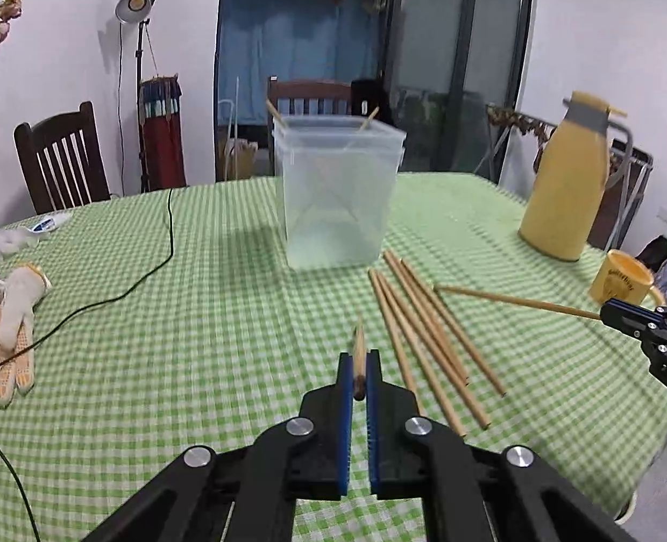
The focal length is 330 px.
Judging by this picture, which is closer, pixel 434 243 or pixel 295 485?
pixel 295 485

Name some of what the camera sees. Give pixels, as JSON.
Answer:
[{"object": "black cable", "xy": [112, 300]}]

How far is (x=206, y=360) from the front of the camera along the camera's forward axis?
0.945 ft

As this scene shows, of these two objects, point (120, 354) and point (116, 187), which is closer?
point (120, 354)

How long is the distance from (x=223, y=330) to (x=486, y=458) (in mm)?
296

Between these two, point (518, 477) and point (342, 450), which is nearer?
point (518, 477)

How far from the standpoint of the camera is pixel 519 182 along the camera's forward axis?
103.51 inches

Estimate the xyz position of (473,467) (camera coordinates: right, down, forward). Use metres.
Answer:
(0.031, 0.045, 0.061)

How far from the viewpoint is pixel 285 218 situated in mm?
388

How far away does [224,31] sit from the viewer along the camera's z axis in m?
2.31

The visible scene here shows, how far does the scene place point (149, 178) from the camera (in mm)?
1512

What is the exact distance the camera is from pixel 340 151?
0.34 m

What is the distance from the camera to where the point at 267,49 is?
2541 millimetres

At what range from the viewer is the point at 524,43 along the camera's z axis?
6.321ft

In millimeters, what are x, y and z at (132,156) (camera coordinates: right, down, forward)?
(-1106, -626, 1483)

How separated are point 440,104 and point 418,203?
201.5cm

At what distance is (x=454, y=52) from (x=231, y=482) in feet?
8.76

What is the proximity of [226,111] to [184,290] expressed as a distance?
2.87 metres
